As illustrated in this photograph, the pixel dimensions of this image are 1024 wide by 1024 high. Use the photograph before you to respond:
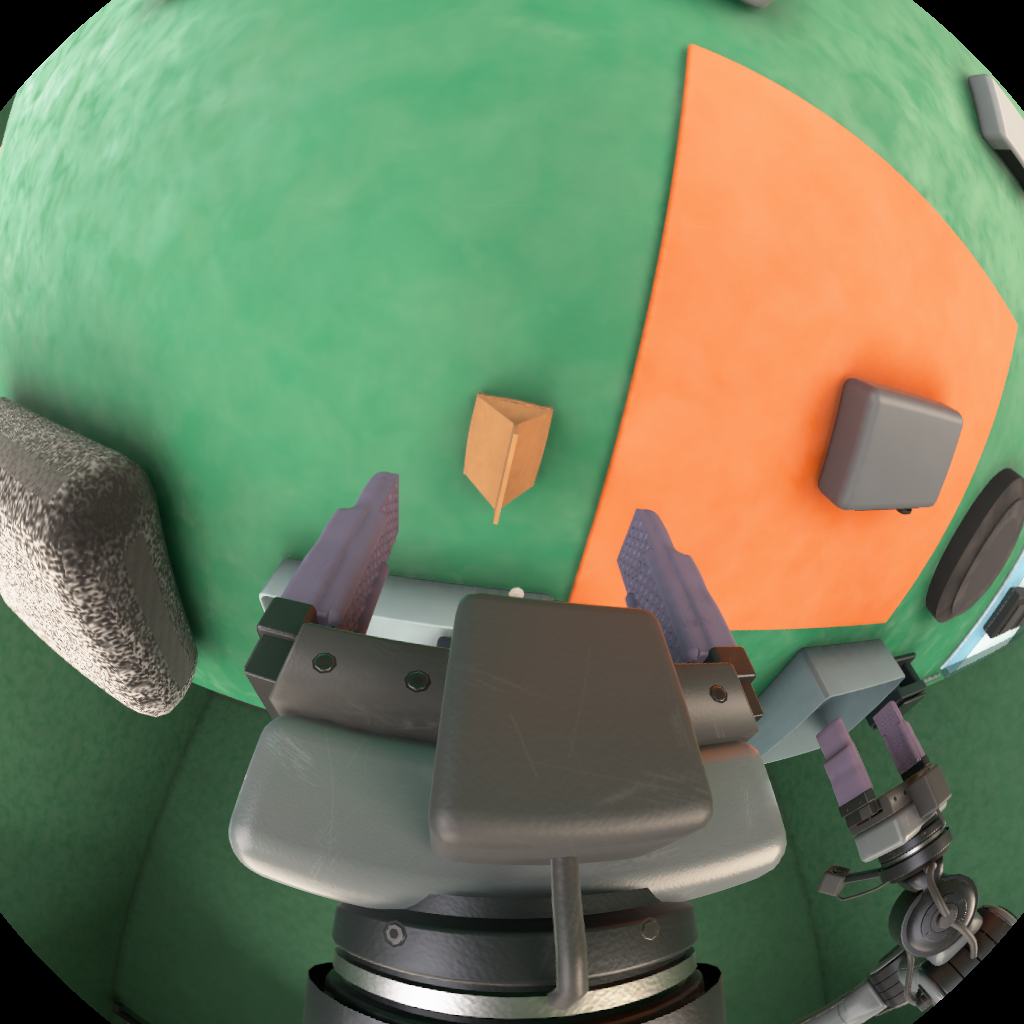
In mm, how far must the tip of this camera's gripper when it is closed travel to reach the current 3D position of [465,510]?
100

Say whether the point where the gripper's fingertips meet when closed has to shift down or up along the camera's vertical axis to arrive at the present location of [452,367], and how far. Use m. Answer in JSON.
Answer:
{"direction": "up", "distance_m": 0.083}

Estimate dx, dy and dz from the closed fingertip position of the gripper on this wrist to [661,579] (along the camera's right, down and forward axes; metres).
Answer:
(0.047, 0.019, -0.040)

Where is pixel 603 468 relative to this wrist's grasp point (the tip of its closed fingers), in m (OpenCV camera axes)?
(0.055, -0.030, 0.078)

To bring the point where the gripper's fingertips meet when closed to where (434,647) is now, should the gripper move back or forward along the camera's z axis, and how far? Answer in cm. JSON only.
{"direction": "back", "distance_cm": 8.7}

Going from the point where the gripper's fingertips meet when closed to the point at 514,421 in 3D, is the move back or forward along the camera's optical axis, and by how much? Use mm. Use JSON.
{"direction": "forward", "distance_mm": 43}

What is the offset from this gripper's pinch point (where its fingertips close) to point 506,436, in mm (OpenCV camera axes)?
(-4, -39, 28)

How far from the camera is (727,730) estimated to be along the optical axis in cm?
6.1

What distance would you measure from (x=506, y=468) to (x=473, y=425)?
51 millimetres

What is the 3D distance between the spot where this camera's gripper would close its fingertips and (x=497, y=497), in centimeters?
4.0

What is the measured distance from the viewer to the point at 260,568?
0.28 m

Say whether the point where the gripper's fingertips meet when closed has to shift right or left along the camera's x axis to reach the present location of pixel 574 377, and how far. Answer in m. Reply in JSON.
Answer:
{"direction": "right", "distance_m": 0.033}

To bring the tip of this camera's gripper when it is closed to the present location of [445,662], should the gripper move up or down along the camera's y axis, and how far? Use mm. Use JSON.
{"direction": "down", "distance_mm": 25}

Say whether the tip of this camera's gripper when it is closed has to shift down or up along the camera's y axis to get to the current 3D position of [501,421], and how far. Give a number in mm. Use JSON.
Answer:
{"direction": "up", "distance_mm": 47}

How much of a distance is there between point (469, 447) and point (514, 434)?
6.0 cm

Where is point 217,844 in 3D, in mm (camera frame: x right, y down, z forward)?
(-1621, 1830, 1143)

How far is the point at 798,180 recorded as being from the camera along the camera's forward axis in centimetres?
12.5

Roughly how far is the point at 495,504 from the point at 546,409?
60 millimetres

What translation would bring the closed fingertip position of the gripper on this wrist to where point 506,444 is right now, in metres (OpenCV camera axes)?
(-0.004, -0.036, 0.028)

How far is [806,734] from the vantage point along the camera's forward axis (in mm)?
405
